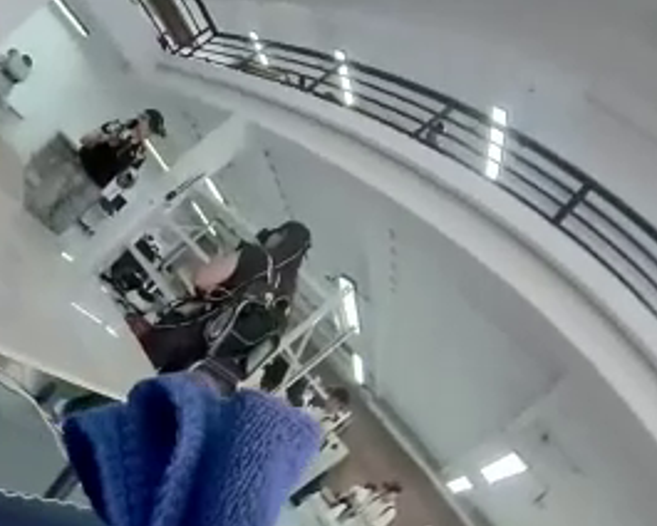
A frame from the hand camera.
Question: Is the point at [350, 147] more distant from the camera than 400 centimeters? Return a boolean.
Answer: False

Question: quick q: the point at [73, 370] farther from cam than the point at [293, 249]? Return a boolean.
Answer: False

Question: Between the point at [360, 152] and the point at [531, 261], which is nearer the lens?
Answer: The point at [531, 261]

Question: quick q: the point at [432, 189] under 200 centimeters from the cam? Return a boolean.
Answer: False

